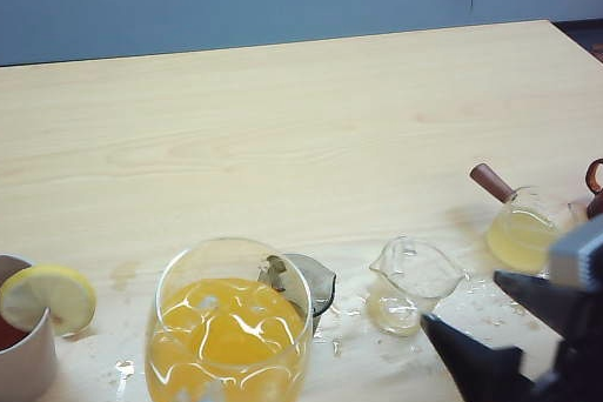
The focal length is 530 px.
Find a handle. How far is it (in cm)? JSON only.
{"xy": [489, 180], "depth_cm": 52.1}
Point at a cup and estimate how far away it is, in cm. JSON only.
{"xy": [11, 364], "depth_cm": 32.6}
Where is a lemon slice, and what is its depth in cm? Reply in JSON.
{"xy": [34, 289], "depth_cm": 32.7}
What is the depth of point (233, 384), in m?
0.23
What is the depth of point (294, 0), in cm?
192.1
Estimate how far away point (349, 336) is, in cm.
44.0
